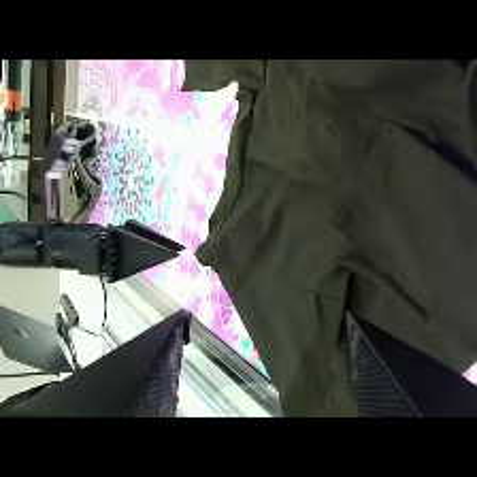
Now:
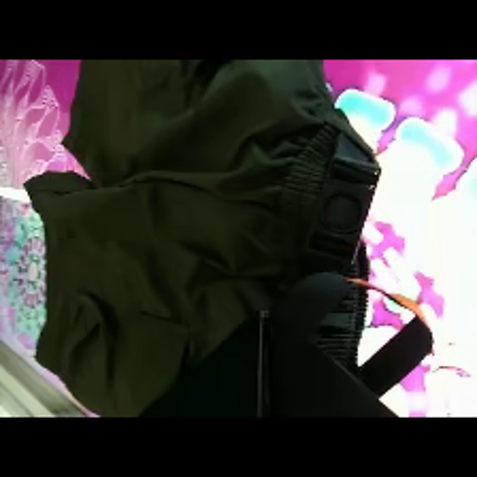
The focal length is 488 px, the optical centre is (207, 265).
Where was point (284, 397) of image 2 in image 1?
on the gripper
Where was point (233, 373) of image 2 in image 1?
on the gripper
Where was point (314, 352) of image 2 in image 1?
on the gripper
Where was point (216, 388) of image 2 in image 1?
on the gripper
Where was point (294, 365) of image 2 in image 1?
on the gripper
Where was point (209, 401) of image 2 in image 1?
on the gripper
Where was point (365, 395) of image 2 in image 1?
on the gripper
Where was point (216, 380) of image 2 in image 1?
on the gripper
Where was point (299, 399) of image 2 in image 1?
on the gripper
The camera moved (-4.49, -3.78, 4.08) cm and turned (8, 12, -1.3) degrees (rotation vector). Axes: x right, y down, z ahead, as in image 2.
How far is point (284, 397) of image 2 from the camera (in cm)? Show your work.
Same point in image 1: it moves with the camera, so can't triangulate
Depth by eye ≈ 11.2 cm
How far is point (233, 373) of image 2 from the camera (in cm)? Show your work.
Same point in image 1: it moves with the camera, so can't triangulate
Depth by eye ≈ 11.6 cm
